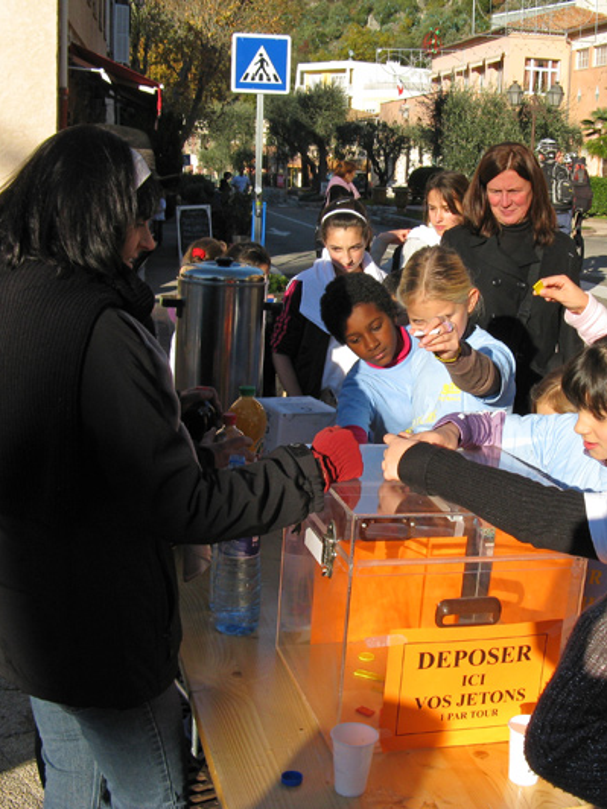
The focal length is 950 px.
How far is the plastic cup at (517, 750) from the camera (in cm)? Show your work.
Edge pixels: (516, 715), (524, 786)
Actual size ~ 13.8 cm
Apparent size = sqrt((524 - 516)**2 + (786 - 715)**2) = 71 px
Depth = focal length * actual size / apparent size = 950 * 13.8 / 71 = 184.6 cm
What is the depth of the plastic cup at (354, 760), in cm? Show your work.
Edge pixels: (354, 722), (354, 797)
Actual size ~ 13.8 cm
Apparent size = 797 - 722 = 75 px
Depth = focal length * actual size / apparent size = 950 * 13.8 / 75 = 174.8 cm
